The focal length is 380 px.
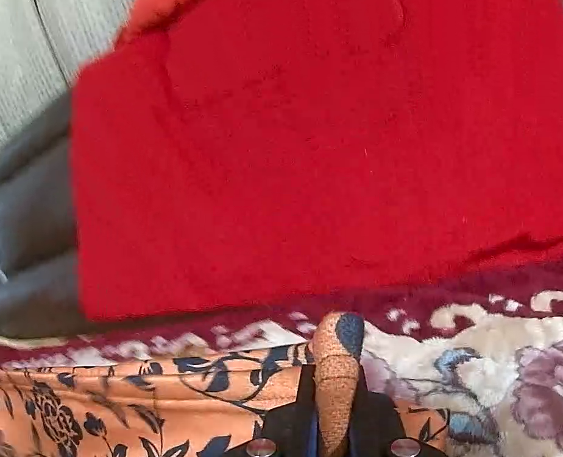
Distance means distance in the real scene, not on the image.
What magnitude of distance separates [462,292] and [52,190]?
0.70 metres

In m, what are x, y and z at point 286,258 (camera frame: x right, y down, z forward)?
(0.005, 0.035, 0.438)

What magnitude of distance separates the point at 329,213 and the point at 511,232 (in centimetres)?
20.1

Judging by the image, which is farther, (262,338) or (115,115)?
(115,115)

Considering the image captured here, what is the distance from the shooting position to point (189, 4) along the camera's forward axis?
18.65 inches

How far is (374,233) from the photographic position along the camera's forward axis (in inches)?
15.60

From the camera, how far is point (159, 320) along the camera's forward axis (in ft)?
1.65

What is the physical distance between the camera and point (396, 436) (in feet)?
0.26

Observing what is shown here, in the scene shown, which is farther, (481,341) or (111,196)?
(111,196)

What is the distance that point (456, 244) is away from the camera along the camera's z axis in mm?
362

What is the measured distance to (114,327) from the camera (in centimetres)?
53.6

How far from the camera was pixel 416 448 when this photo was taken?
6.9cm

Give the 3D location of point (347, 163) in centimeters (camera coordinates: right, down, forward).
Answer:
(7.2, -7.3, 40.8)

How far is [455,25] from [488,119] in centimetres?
11.9

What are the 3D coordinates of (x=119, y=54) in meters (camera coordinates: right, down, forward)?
(-0.273, -0.292, 0.537)

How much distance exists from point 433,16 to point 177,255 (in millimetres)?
442

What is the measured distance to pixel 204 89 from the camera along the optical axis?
1.565 feet

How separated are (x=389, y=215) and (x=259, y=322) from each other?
0.593ft

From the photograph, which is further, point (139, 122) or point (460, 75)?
point (139, 122)

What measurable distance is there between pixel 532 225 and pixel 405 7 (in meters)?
0.29

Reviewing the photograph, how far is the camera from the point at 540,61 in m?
0.32
